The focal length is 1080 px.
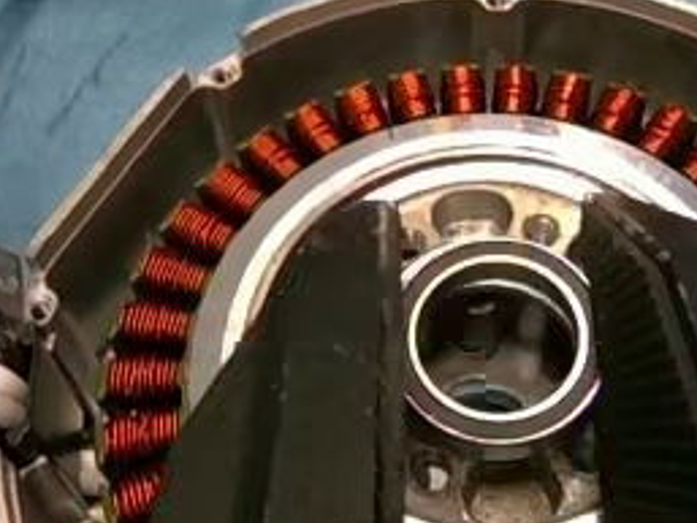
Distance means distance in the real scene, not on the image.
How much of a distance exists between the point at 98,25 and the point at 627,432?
0.121 metres

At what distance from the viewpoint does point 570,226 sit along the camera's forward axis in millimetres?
112

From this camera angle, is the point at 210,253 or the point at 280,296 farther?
the point at 210,253

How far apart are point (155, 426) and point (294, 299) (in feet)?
0.090

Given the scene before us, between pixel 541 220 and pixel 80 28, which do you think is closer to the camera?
pixel 541 220

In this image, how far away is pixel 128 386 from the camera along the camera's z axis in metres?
0.107

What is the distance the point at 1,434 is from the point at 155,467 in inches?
0.57

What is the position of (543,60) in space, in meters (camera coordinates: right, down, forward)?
(0.023, -0.024, 0.127)

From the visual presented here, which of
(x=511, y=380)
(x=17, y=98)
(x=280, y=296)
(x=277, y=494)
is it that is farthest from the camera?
(x=17, y=98)

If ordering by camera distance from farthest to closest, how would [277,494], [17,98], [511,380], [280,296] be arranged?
[17,98], [511,380], [280,296], [277,494]

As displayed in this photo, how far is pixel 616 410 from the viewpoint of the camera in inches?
3.53

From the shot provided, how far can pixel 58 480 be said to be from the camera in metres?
0.100

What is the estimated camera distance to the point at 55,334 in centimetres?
10.8

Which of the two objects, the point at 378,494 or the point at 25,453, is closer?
the point at 378,494

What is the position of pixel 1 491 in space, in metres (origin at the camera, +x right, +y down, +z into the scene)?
(-0.030, 0.019, 0.095)

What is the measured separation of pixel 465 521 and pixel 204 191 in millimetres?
47

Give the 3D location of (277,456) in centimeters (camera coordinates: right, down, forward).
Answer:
(-0.4, 1.2, 6.8)

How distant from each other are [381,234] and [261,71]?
3.9 cm

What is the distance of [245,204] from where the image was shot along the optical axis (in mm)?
119

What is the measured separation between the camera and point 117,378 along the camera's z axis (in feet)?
0.355

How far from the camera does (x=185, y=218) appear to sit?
0.118m

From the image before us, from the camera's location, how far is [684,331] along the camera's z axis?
3.06 inches
